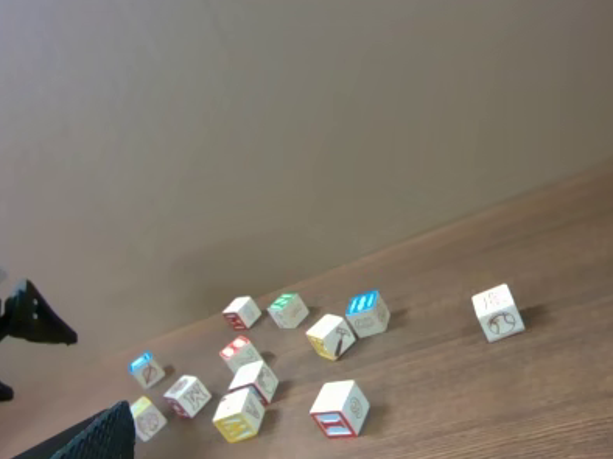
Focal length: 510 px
<question>If the cream cube @ [339, 413] had been mistakenly moved to exactly where the yellow-faced cube @ [238, 414] is, which way would it need to go back in the image, right or left?
A: right
B: left</question>
<answer>A: right</answer>
<question>Reading this photo right to left, which comes first, the yellow-faced cube @ [238, 414] or the cream cube @ [339, 413]?
A: the cream cube
B: the yellow-faced cube</question>
<answer>A: the cream cube</answer>
